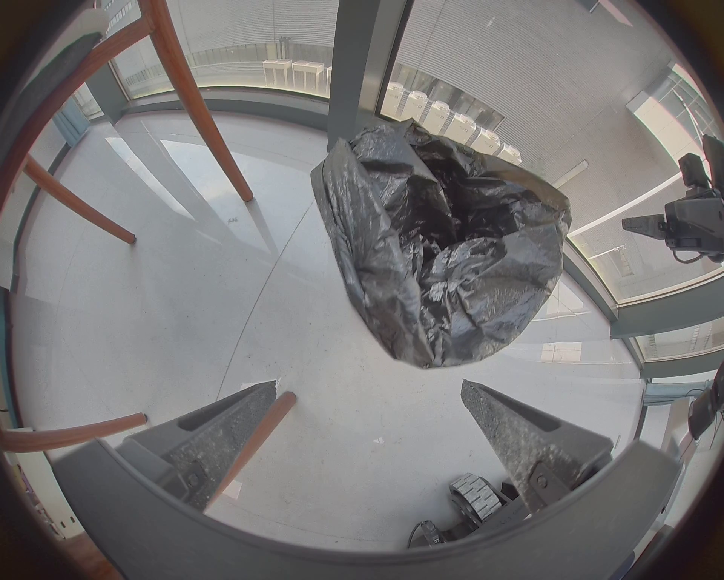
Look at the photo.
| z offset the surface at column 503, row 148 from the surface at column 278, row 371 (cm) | 5.0 |
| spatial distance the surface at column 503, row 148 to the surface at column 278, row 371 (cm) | 73.1 |
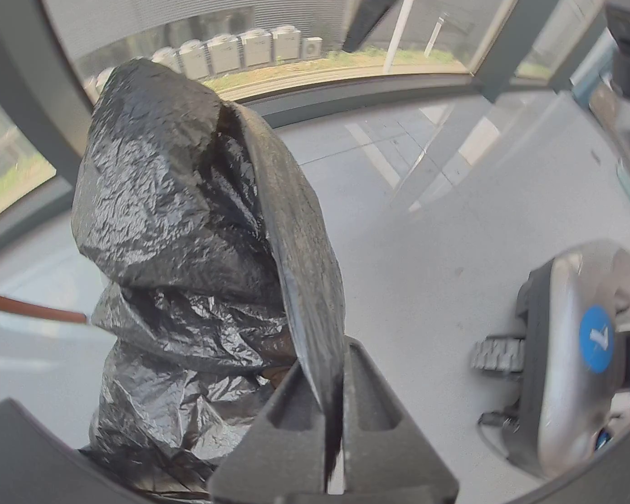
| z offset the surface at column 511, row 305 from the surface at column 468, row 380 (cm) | 6.1 |
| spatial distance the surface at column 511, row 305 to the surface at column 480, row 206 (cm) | 27.5 |
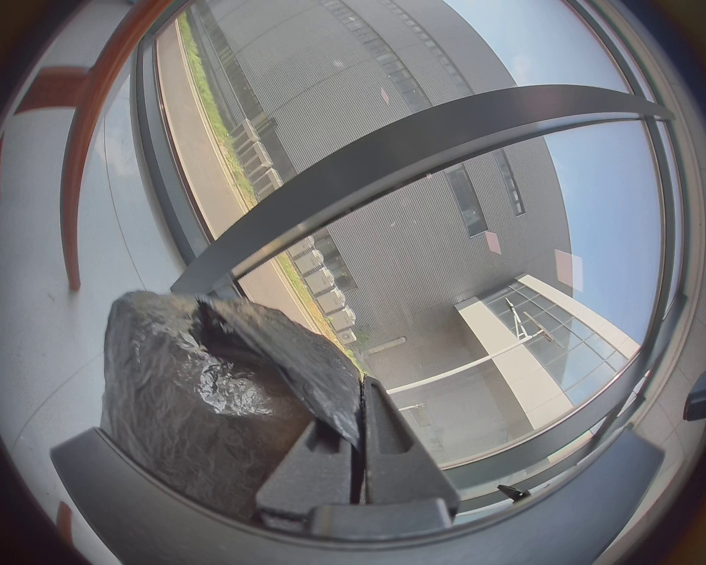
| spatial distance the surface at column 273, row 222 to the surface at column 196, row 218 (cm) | 35.1 |
